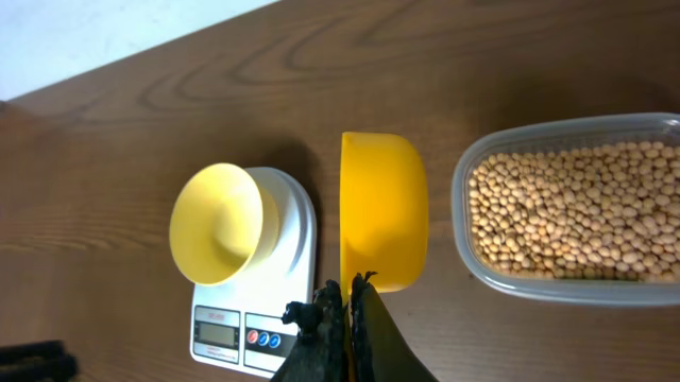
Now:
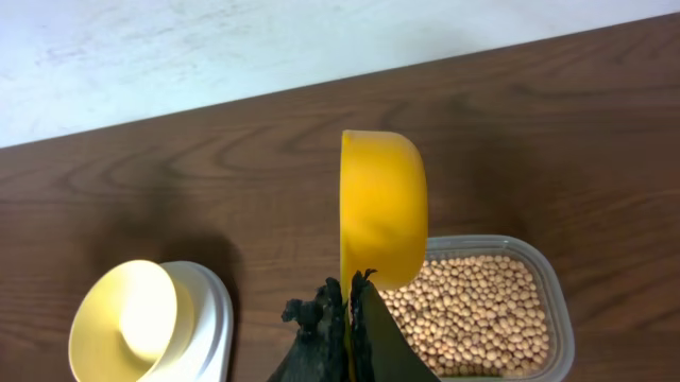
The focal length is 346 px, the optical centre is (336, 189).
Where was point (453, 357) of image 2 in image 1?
[575, 258]
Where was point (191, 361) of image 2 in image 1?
[280, 259]
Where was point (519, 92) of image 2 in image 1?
out of view
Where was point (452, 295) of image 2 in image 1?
[575, 191]
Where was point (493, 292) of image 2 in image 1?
[634, 186]
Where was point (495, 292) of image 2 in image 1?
[638, 186]
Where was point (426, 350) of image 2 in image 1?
[540, 251]
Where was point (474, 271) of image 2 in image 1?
[607, 162]
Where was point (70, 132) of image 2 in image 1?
[141, 48]
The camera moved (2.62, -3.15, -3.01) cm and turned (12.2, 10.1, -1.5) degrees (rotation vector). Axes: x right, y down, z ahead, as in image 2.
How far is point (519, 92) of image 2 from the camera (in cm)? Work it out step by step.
Same point in image 1: out of view, so can't triangulate
Estimated depth ≈ 42.9 cm
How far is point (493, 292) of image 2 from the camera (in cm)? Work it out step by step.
Same point in image 1: (634, 186)
Lens distortion: small
With the camera's turn undone = (634, 186) rotated by (-12.2, -10.1, 1.5) degrees = (545, 263)
Shift in x = 545 − 493 = 52 px
Pixels from centre = 545 − 336 = 209 px
Depth = (focal length × move right − pixels from centre × move ahead) / shift = (346 × 2.62 − 209 × (-3.01)) / 52 = (906.52 − (-629.09)) / 52 = 1535.61 / 52 = 29.5 cm
